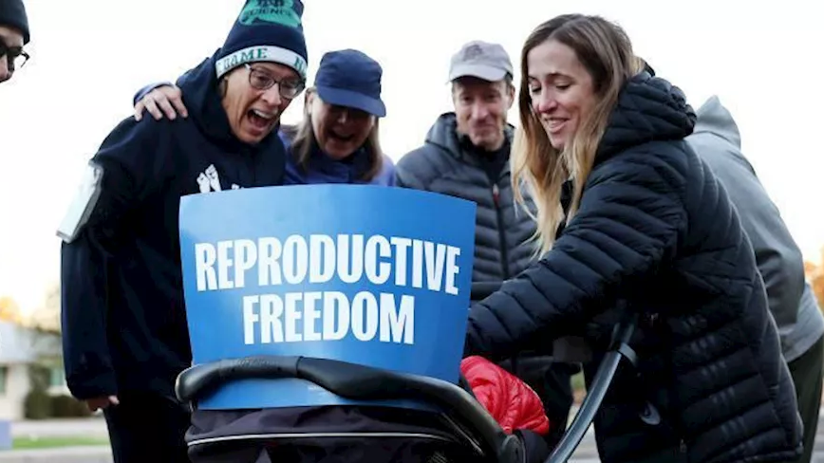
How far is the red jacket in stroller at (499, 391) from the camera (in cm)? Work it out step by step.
Edge pixels: (471, 356), (541, 435)
Physical span ≈ 22.0 cm
Span in the image = √((541 - 471)² + (435 - 356)²) = 106 px
Focal length ≈ 1330 px
Distance from the camera = focal length × physical span / span in the image = 1330 × 22.0 / 106 = 276.0 cm
